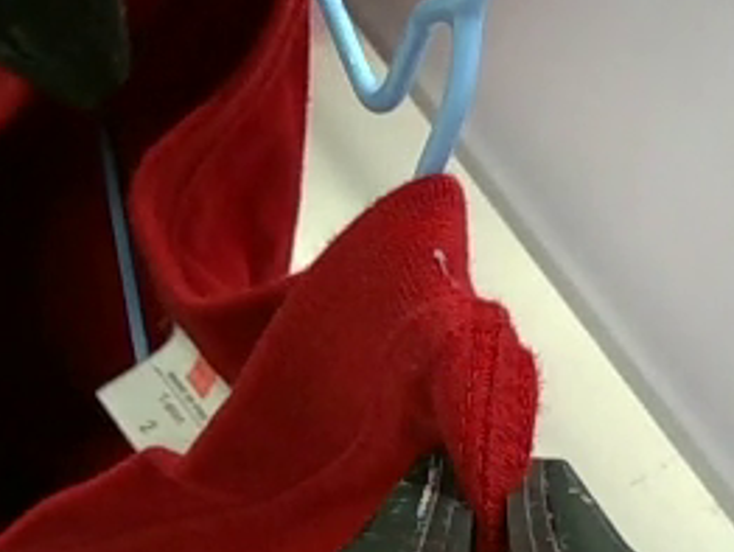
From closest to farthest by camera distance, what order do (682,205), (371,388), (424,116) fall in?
(371,388)
(682,205)
(424,116)

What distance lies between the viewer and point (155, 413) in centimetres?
21.1

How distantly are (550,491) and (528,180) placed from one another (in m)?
0.632

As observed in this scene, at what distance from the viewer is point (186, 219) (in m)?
0.209

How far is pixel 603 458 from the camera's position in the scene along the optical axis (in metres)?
0.619

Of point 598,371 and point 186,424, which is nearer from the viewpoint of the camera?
point 186,424

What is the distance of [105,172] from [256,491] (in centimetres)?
10.0

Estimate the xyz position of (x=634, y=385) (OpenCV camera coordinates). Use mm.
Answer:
(168, 68, 676)

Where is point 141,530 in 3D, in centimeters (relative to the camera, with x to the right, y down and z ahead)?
(-3.8, 4.4, 19.3)

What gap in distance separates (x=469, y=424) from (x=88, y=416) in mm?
149

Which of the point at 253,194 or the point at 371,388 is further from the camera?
the point at 253,194

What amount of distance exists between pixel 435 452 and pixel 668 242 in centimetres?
55.9

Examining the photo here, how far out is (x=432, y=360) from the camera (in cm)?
13.5

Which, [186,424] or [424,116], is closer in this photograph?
[186,424]

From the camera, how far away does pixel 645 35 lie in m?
0.648

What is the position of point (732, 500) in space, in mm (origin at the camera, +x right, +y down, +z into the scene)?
(221, 136, 644)

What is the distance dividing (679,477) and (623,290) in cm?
12.9

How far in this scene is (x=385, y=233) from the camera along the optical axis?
15.1 cm

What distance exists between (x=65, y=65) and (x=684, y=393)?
1.846ft

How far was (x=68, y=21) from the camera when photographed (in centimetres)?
17.7

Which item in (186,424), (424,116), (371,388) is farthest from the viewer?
(424,116)

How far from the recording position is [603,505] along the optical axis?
1.957 feet

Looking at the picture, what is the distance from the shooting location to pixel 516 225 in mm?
730
